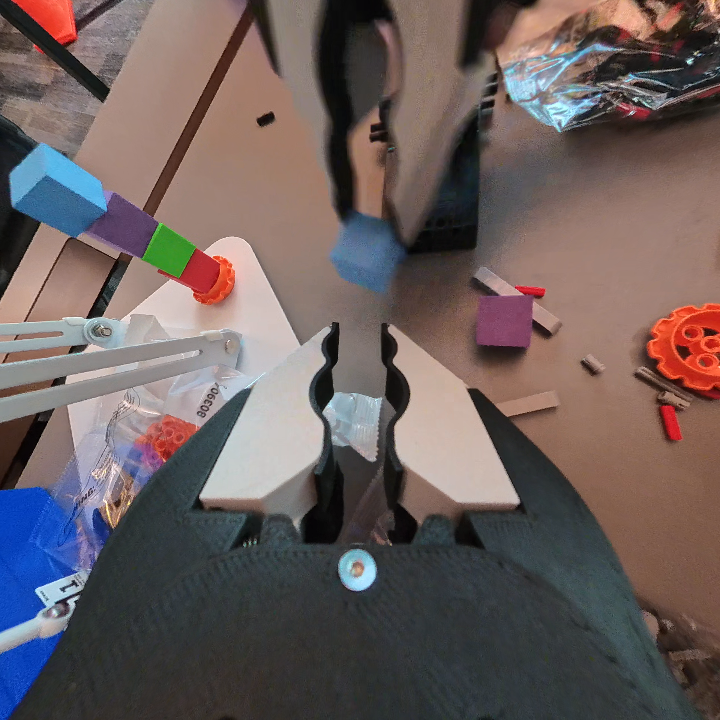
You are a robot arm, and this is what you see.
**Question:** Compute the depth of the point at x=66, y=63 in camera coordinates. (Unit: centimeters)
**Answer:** Approximately 122.5cm

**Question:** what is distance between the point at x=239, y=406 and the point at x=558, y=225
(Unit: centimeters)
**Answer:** Approximately 19.8cm

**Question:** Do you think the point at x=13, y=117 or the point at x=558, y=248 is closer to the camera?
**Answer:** The point at x=558, y=248

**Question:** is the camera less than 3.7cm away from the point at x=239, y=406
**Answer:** Nope

